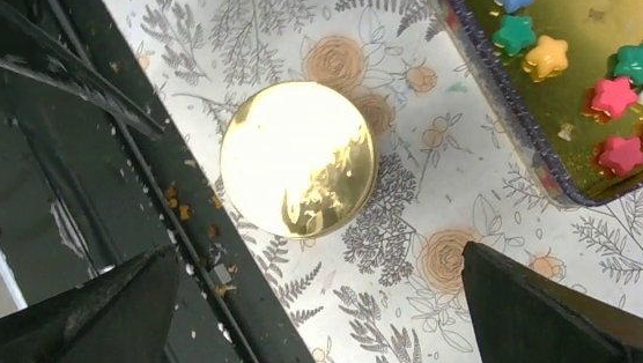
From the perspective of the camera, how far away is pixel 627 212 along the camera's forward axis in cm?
29.4

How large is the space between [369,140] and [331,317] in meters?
0.13

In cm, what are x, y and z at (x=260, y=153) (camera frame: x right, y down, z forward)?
(-3.2, -1.5, 26.3)

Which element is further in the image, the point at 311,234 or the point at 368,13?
the point at 368,13

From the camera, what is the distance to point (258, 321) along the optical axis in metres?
0.33

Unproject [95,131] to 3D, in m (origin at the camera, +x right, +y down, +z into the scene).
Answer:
(-0.161, -0.036, 0.357)

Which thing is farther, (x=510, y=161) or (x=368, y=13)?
(x=368, y=13)

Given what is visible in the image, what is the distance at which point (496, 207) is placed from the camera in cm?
30.6

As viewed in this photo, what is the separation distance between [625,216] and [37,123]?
1.308 feet

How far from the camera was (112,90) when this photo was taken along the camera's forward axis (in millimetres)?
180

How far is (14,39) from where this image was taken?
151 mm

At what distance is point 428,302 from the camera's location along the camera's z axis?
30.9cm

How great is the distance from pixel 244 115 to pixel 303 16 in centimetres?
11.2

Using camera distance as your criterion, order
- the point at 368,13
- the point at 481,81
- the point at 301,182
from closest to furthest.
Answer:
1. the point at 301,182
2. the point at 481,81
3. the point at 368,13

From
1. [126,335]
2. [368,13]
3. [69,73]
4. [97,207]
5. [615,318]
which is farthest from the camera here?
[97,207]

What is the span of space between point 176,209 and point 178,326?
8.2cm

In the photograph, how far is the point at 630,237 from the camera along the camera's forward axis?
0.29m

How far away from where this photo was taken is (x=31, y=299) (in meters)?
0.35

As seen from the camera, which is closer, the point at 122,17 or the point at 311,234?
the point at 311,234

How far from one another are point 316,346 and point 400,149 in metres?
0.14

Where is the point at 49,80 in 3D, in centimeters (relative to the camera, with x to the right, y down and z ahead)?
(-9.0, -3.3, 16.5)

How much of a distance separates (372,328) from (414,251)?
5.5 centimetres

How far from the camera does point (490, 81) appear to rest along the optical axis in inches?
11.20
